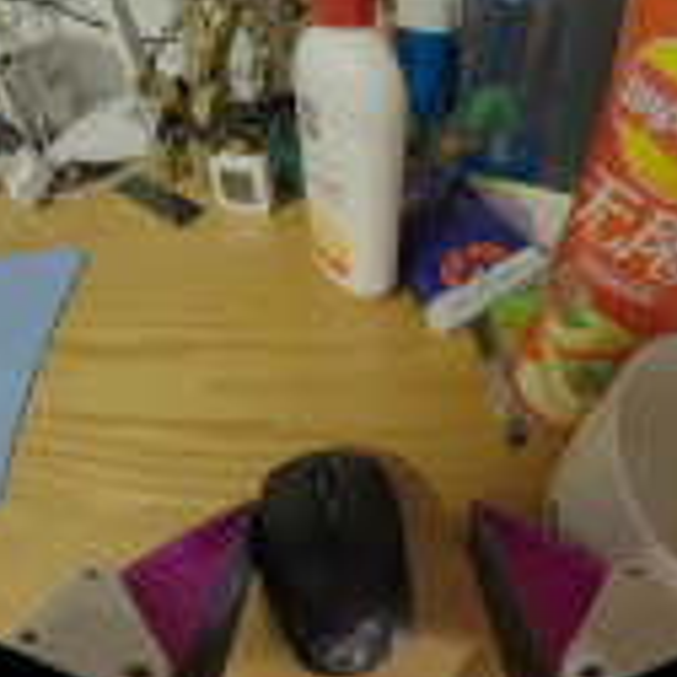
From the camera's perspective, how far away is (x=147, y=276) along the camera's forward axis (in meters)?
0.295

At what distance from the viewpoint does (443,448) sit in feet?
0.705

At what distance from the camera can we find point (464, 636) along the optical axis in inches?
6.37

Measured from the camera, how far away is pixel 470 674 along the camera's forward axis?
0.151m

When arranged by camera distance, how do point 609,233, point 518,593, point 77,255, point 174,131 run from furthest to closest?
point 174,131 → point 77,255 → point 609,233 → point 518,593

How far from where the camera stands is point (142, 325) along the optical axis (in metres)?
0.271

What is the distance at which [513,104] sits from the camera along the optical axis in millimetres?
273

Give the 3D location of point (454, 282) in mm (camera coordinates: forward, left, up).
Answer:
(246, -62, 30)

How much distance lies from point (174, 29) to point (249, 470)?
353 millimetres

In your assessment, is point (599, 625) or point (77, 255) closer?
point (599, 625)

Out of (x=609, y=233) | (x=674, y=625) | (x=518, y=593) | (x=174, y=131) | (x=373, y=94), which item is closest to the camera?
(x=674, y=625)

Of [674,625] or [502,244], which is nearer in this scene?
[674,625]

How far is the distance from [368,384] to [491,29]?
23.2cm

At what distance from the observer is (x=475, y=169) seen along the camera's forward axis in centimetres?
32.7

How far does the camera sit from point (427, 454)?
214 millimetres

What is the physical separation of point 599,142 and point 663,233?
3.6cm

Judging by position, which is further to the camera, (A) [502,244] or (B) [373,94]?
(A) [502,244]

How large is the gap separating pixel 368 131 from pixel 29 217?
13.68 inches

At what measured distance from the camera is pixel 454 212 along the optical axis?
0.888 feet

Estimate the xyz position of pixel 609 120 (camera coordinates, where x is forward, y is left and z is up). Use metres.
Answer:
(0.112, -0.081, 0.065)

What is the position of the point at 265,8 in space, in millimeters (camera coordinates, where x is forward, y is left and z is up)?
(322, 64, 278)

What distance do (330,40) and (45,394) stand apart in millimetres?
247

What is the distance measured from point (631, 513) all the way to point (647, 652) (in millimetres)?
53
